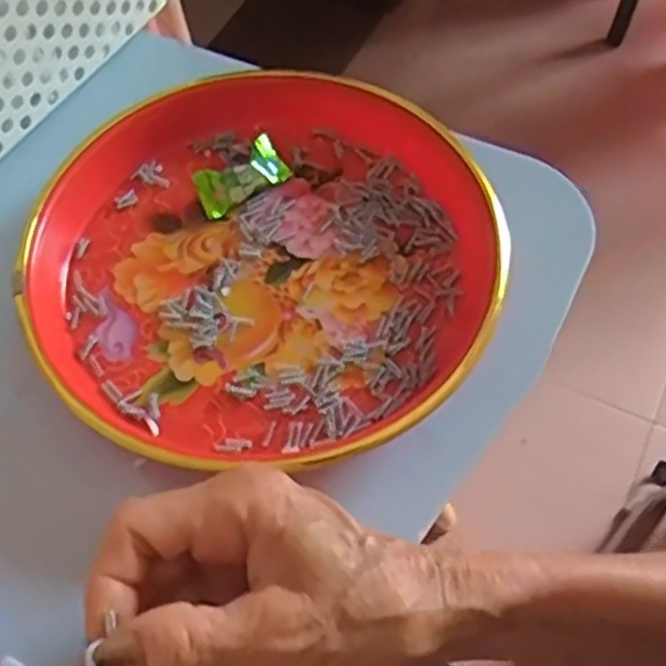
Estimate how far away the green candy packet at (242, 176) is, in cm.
40.0
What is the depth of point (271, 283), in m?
0.354
